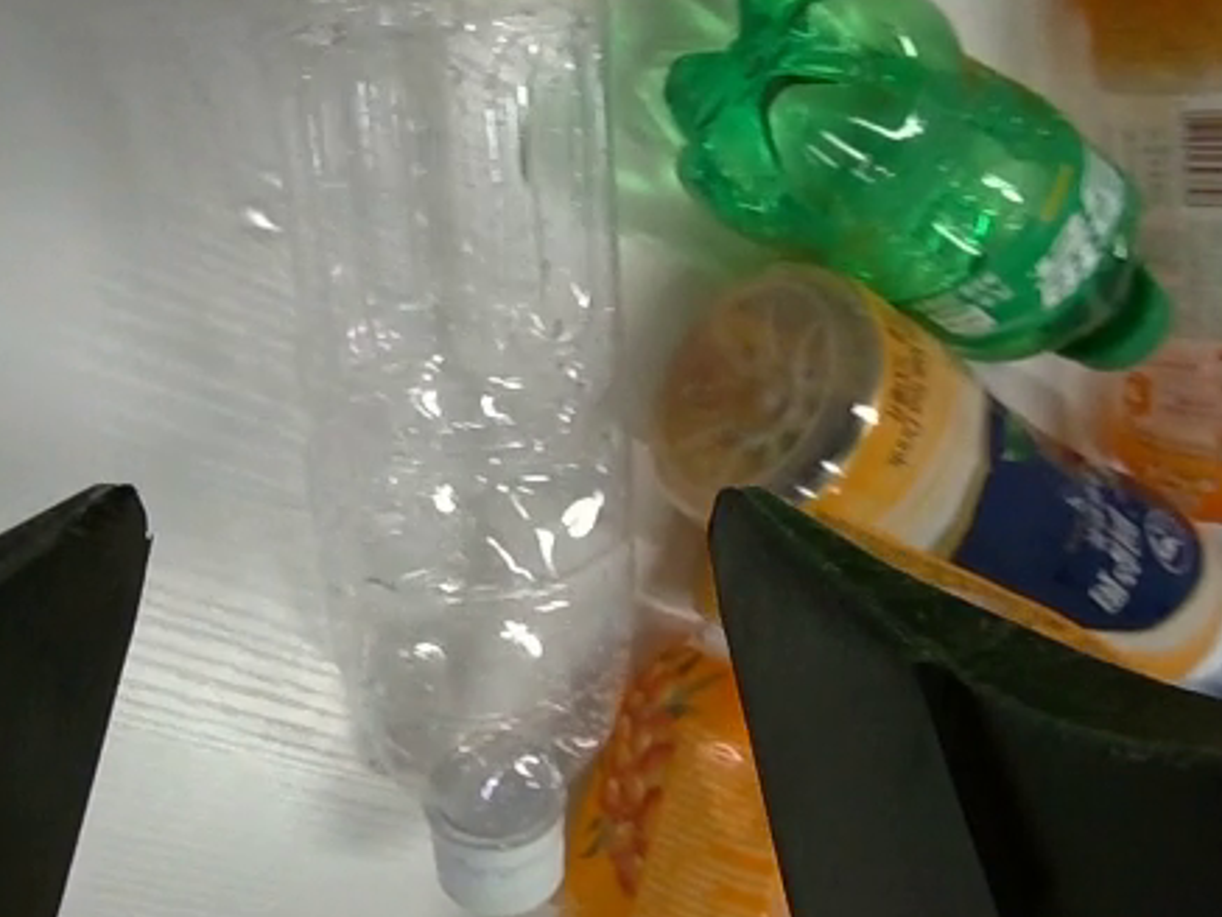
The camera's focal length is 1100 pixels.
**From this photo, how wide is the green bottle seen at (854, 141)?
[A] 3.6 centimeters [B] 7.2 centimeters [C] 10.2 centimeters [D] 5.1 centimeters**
[D] 5.1 centimeters

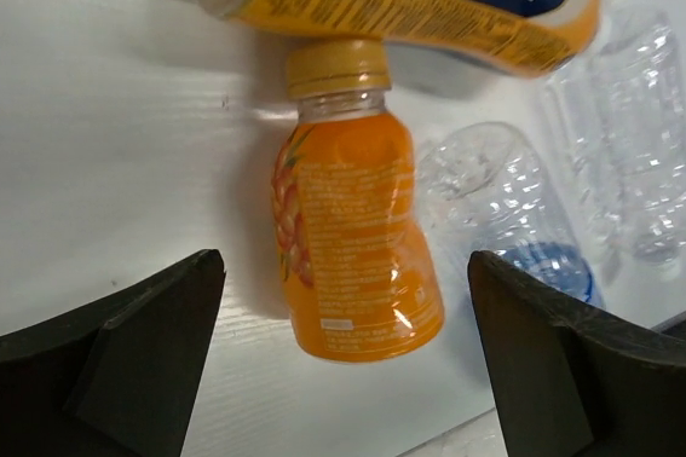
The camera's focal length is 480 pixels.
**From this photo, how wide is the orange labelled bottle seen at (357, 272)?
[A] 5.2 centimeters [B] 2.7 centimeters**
[A] 5.2 centimeters

